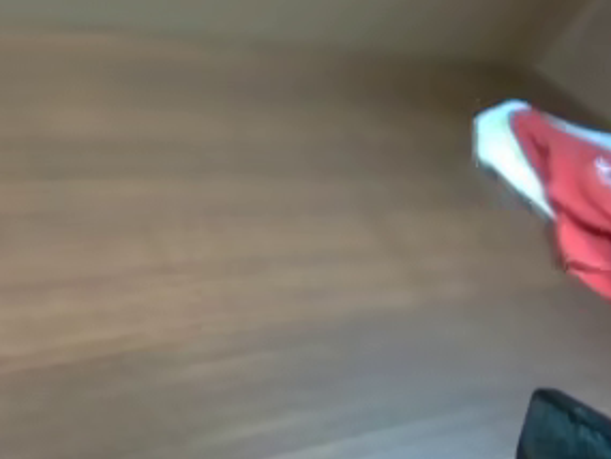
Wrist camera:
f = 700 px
how about the spot at pixel [65, 144], is it farther than 730 millimetres from the camera
Yes or no? No.
Could you estimate how far the spot at pixel [213, 67] is from the camera? No need to be exact. Don't use digits. Six hundred eighty-nine millimetres.
Determine the distance from the spot at pixel [386, 151] to the spot at pixel [65, 144]. No need to be exact. Don't use digits. Three hundred twenty millimetres.
For this image, determine the depth of the spot at pixel [350, 279]. No need to be exact. Don't use digits. Five hundred eleven millimetres.
From this vantage point, how far off is the spot at pixel [386, 151]? No need to be exact. Don't use digits. Six hundred ninety millimetres.
What is the true 3D distance from the spot at pixel [286, 453] to the spot at pixel [84, 211]? No need to be exact. Don't use digits. Two hundred one millimetres.
